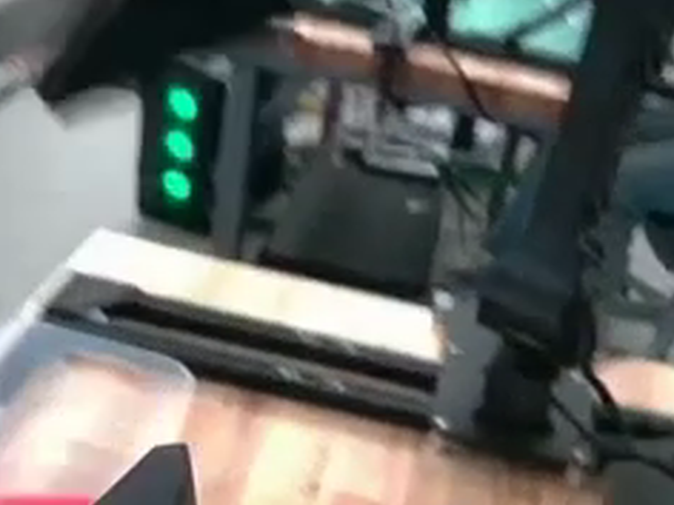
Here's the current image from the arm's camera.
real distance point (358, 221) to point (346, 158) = 0.3 metres
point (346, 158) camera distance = 2.6 metres
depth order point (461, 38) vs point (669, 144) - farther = point (461, 38)
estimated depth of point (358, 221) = 2.4 metres
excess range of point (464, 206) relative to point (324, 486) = 1.9 metres
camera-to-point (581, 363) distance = 0.7 metres
